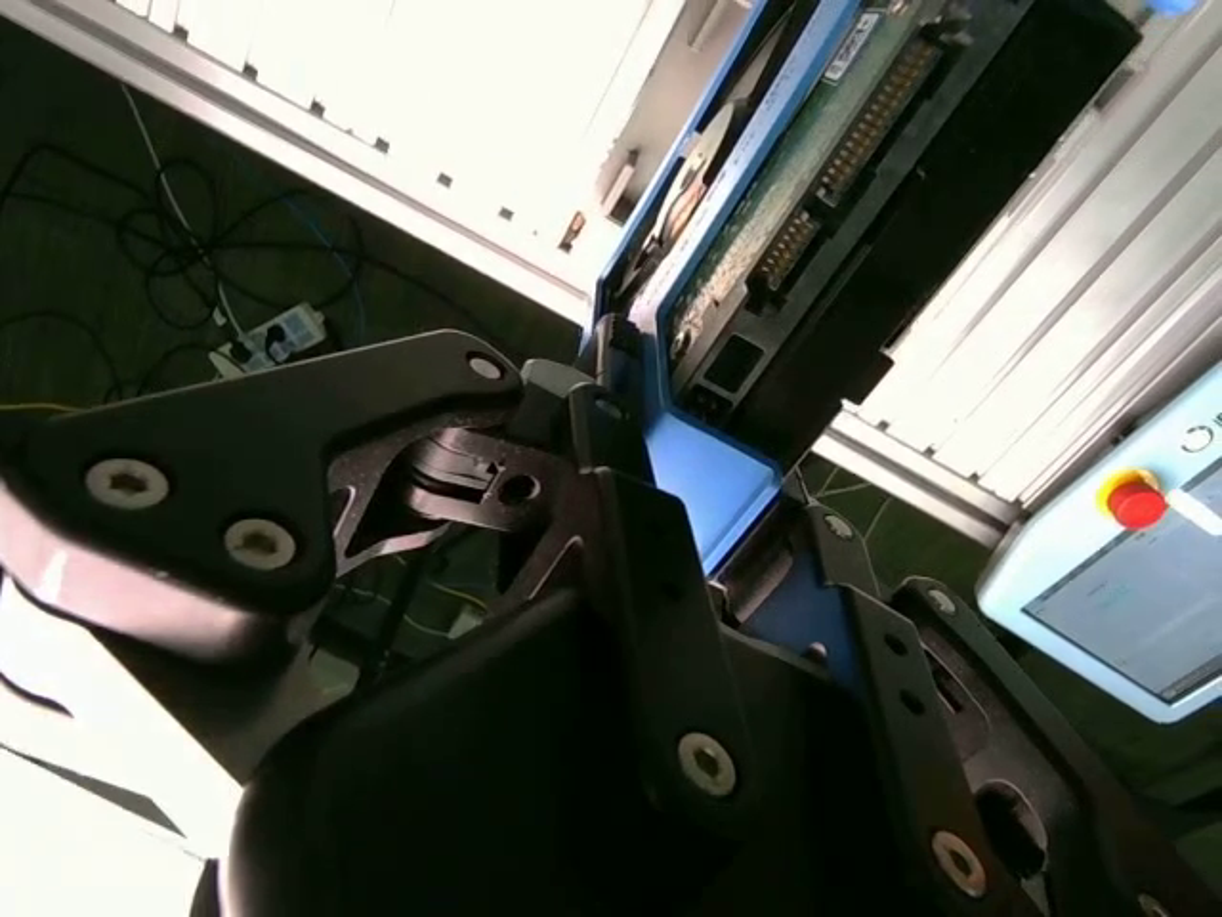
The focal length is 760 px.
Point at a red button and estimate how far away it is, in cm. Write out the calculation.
Pixel: (1135, 505)
Edges: (1119, 487), (1154, 522)
Span in pixels = √((1154 − 1119)² + (522 − 487)²) = 49 px
True span ≈ 3.0 cm
Depth = focal length × true span ÷ span in pixels = 760 × 3.0 ÷ 49 = 46.5 cm
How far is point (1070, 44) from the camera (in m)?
0.100
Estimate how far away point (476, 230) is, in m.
0.455
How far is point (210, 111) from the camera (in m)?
0.424
